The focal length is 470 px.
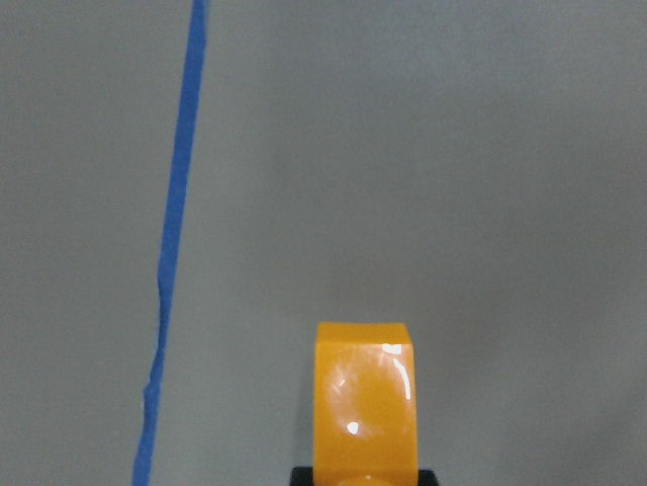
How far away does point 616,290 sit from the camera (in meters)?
0.22

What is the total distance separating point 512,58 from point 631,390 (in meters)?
0.17

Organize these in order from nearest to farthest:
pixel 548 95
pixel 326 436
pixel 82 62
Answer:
1. pixel 326 436
2. pixel 548 95
3. pixel 82 62

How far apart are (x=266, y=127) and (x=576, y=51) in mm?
148

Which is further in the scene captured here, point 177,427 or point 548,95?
point 177,427

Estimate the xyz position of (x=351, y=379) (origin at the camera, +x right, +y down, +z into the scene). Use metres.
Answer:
(0.008, 0.041, 0.139)

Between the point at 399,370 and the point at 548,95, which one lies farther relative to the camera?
the point at 548,95

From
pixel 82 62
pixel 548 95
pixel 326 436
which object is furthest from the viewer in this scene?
pixel 82 62

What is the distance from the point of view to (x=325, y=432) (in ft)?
0.45

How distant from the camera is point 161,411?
252 mm

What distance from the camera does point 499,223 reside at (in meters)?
0.22

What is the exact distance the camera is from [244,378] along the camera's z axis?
0.24 metres

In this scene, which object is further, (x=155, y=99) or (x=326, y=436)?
(x=155, y=99)

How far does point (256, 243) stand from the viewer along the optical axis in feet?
0.78

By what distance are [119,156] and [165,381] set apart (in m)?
0.12

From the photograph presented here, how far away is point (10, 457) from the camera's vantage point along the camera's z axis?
26.5cm

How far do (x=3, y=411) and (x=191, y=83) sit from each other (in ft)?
0.69

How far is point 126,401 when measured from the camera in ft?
0.83

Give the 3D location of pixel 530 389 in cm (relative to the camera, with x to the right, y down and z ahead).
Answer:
(10.1, 7.3, 23.0)

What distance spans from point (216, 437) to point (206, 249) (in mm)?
101

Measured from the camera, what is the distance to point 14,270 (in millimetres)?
253

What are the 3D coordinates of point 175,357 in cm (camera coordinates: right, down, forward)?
(-7.9, 6.2, 24.8)

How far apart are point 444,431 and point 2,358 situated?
0.24 metres
